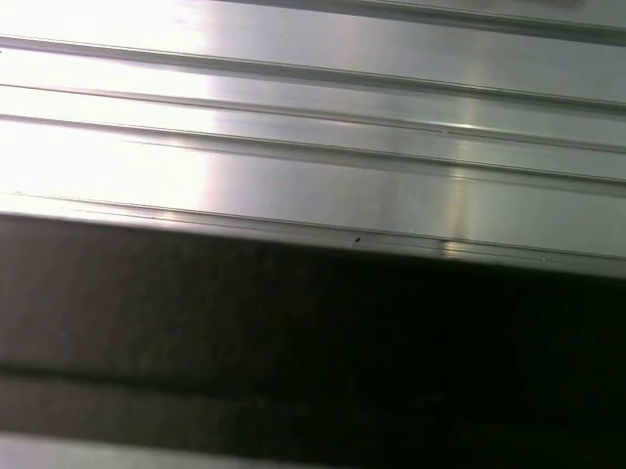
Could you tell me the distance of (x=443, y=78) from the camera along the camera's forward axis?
19.8 cm

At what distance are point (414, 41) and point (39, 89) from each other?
0.631 ft

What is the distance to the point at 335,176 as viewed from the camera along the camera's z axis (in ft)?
0.66

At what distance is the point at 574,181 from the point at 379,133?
0.11 meters

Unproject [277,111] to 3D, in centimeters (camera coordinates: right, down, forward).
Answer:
(-1.8, -6.5, 19.8)

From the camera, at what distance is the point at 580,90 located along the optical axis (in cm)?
19.8

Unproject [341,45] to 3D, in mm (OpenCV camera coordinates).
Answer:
(15, -99, 197)

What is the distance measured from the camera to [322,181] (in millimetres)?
200

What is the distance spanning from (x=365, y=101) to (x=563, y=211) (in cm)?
11.8

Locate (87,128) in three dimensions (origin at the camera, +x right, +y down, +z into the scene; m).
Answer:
(-0.115, -0.057, 0.197)

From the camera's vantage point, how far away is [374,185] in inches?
7.86

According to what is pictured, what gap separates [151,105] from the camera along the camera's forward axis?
0.20 m

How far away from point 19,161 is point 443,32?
0.23 metres

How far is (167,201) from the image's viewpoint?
198 mm

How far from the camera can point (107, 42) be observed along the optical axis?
0.20 m

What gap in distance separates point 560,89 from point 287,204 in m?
0.15

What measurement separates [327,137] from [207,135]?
6.1 centimetres

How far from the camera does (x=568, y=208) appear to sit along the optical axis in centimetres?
19.9
